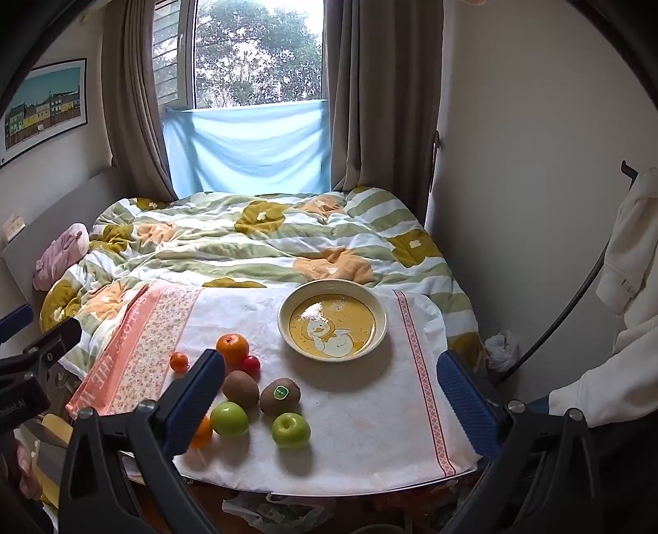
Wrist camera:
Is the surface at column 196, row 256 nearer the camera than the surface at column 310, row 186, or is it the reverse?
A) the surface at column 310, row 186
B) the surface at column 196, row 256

B

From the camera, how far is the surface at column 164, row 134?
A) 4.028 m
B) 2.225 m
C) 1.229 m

C

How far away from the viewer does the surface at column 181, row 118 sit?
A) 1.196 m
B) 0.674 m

A

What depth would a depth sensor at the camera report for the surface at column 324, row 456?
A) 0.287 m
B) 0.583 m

A

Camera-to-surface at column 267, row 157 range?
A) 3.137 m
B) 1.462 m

B

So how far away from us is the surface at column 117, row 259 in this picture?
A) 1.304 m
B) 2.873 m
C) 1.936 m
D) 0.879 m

D

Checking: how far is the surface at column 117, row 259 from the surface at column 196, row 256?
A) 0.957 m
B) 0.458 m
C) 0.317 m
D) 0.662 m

B

